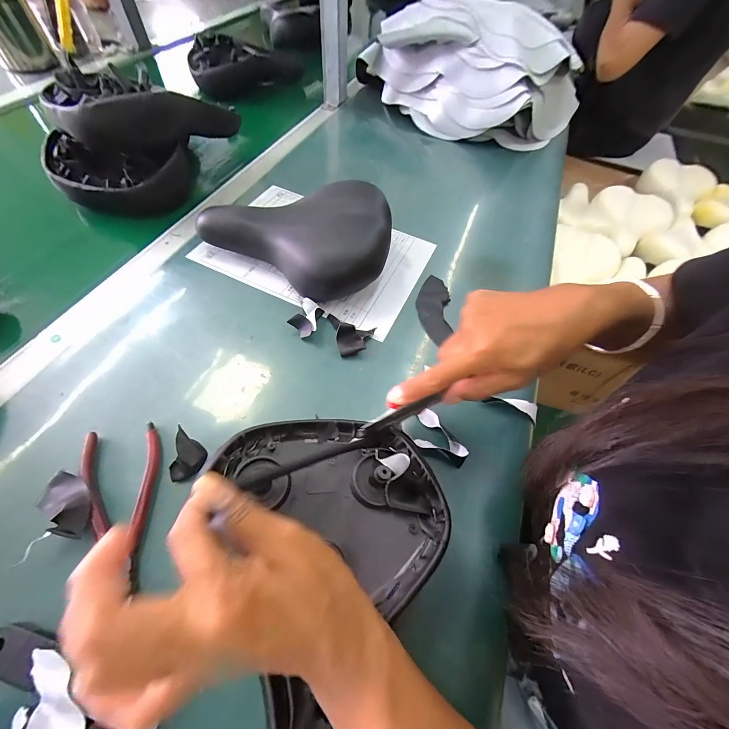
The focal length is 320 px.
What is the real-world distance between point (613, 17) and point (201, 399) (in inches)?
60.74

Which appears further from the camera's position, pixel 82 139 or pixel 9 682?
pixel 82 139

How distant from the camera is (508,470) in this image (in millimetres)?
344

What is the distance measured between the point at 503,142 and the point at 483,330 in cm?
67.8

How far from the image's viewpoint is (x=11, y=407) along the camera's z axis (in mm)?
311

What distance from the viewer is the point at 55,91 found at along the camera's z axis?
16.47 inches

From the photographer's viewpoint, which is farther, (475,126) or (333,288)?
(475,126)

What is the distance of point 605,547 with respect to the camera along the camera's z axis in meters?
0.159

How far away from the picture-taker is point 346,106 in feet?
2.387

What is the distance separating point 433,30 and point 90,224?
72.2 centimetres

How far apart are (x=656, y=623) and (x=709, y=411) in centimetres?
9.4

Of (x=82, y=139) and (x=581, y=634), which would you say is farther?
(x=82, y=139)

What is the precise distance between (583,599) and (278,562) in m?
0.146

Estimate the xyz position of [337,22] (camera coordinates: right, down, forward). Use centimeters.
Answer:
(-5.0, -64.2, 59.7)

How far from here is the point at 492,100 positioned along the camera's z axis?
627mm

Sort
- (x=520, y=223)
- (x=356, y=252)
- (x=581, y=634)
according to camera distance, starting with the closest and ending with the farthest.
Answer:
(x=581, y=634) → (x=356, y=252) → (x=520, y=223)

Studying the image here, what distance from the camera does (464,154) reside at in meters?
0.694

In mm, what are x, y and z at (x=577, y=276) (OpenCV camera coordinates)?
(486, -202, 726)

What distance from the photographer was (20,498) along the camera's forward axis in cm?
26.3

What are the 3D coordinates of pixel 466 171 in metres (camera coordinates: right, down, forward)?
(0.228, -0.430, 0.712)

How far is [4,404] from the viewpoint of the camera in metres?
0.313

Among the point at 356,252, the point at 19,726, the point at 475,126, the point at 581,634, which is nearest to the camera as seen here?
the point at 581,634

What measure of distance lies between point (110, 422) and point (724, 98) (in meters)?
3.019
